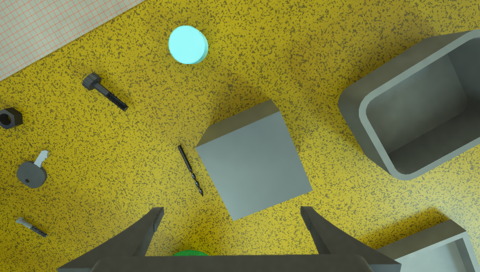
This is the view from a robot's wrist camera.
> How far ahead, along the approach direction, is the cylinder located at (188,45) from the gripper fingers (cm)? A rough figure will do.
8
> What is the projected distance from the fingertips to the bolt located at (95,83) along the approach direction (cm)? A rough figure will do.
10
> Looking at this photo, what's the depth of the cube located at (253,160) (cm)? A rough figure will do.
17
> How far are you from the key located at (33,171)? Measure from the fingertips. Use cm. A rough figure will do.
22
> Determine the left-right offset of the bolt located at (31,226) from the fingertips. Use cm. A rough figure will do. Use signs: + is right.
-20
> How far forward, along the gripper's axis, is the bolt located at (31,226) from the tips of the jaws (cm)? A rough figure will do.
11
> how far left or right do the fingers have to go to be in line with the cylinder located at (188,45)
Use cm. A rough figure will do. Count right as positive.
-3
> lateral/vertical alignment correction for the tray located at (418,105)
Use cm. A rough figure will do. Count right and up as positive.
+16, +4
